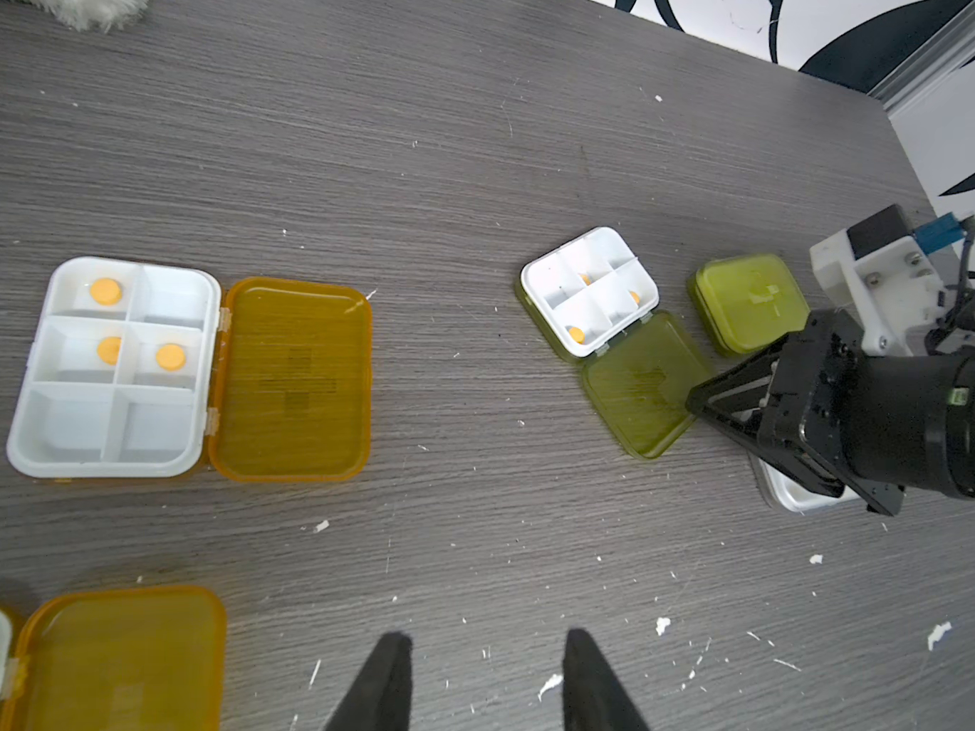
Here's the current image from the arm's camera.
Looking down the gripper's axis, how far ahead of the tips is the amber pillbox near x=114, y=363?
0.132 m

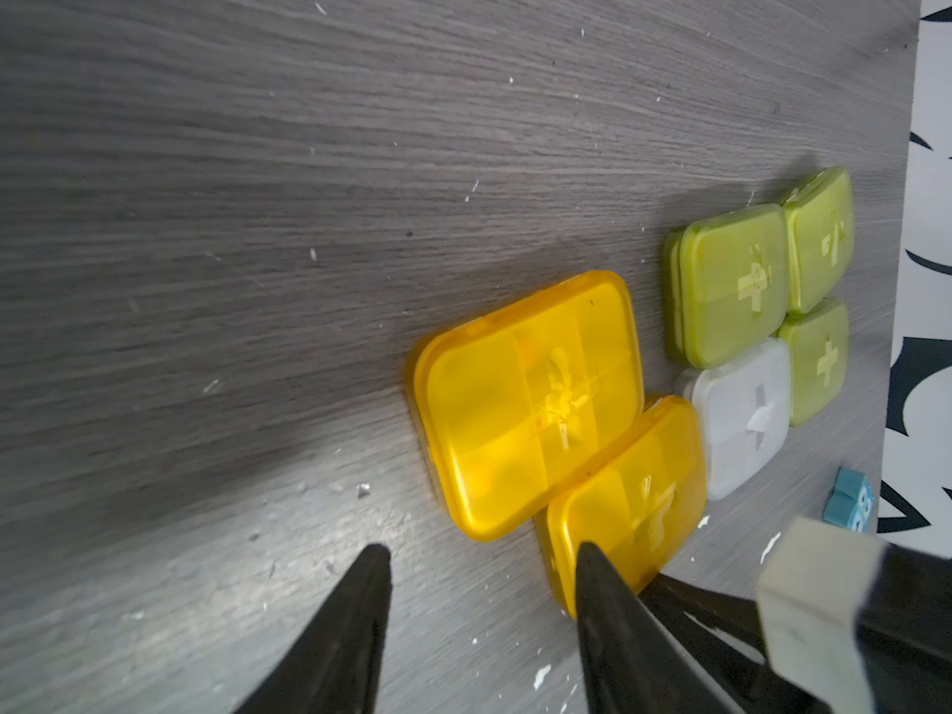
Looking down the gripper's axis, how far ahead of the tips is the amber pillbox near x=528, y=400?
0.051 m

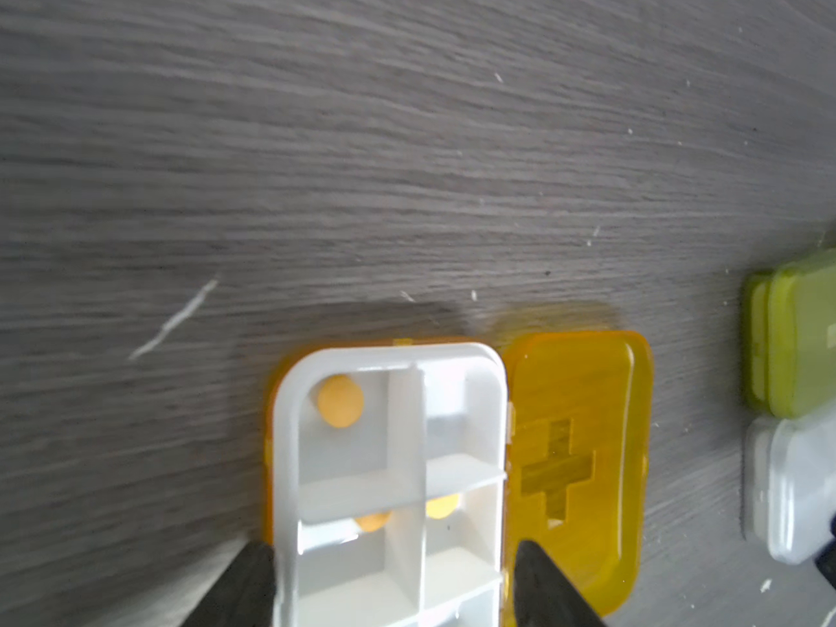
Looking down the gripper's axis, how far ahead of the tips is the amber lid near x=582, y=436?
0.058 m

